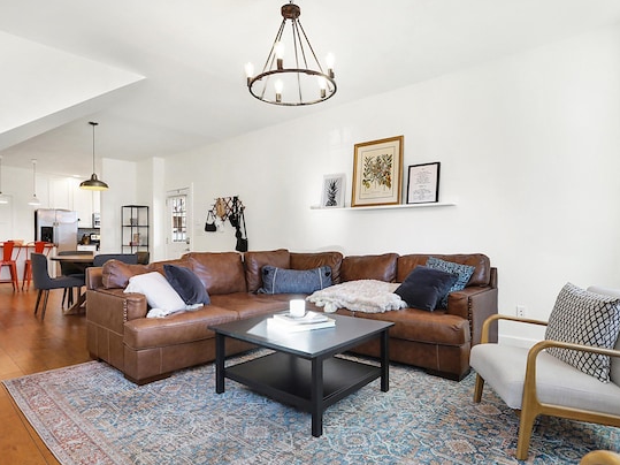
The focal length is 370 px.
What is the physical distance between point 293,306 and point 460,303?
135cm

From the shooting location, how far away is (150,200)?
7.67 metres

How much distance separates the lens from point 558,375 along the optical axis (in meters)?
1.82

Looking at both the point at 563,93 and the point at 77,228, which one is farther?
the point at 77,228

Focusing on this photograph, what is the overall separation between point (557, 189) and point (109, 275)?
398 centimetres

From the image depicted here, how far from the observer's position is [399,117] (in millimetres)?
4266

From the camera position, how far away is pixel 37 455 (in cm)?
179

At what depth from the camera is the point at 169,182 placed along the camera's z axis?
7.59m

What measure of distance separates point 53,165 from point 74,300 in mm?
3972

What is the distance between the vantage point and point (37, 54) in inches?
127

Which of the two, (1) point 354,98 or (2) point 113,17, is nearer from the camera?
(2) point 113,17

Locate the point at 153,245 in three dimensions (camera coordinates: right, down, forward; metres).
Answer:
(-3.28, 0.28, 7.64)

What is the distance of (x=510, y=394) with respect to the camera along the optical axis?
183 cm

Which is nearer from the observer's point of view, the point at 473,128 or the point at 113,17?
the point at 113,17

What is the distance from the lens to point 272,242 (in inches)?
222

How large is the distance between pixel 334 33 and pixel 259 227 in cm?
331

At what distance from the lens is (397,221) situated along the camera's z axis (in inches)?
169

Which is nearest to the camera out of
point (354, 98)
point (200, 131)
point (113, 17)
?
point (113, 17)

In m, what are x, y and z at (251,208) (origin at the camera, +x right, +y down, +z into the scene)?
(-0.95, -0.38, 5.92)

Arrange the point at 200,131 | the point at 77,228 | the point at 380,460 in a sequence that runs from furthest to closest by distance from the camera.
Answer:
the point at 77,228
the point at 200,131
the point at 380,460

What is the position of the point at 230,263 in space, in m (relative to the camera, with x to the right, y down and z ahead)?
(-0.90, 0.35, 4.15)

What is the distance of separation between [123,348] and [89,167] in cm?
700

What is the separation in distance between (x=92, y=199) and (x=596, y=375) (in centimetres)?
1120
